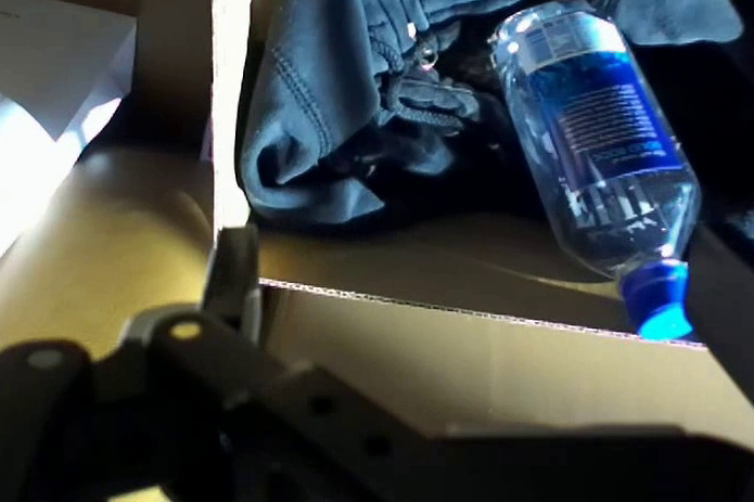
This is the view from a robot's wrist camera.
Judging by the image, how wide do you think the bottle at (597,124) is, in inches? Roughly is fine. 3
The bottle at (597,124): how long, in inches? Roughly is fine. 7
